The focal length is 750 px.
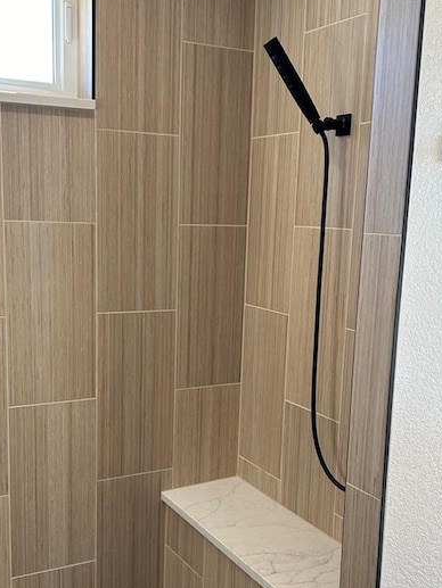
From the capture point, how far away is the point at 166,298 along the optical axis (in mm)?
2517

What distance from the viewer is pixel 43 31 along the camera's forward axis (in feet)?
7.77

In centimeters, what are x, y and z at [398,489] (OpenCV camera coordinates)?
(40, 44, 166)

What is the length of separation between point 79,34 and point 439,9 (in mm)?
1215

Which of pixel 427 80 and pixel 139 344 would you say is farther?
pixel 139 344

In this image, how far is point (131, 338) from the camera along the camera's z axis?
2469 millimetres

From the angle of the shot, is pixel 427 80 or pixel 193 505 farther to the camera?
pixel 193 505

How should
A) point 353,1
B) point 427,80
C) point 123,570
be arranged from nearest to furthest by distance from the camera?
point 427,80 < point 353,1 < point 123,570

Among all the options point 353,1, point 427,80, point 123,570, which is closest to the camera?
point 427,80

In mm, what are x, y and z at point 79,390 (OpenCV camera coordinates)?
(-461, 315, 2400)

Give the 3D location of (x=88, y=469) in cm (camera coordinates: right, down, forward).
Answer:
(-44, 58, 244)

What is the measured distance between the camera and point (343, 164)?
7.11 ft

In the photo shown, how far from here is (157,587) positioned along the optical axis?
262cm

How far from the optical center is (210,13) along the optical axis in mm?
2488

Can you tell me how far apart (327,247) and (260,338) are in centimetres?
48

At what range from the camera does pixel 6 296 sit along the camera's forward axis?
2249mm

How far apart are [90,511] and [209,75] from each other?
4.94ft

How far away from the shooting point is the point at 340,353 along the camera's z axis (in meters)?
2.21

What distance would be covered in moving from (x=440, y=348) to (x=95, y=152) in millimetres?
1238

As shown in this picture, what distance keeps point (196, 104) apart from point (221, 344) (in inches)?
32.2

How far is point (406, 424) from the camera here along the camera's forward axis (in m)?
1.65

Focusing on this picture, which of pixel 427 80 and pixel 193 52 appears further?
pixel 193 52

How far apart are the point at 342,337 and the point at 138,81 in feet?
3.37
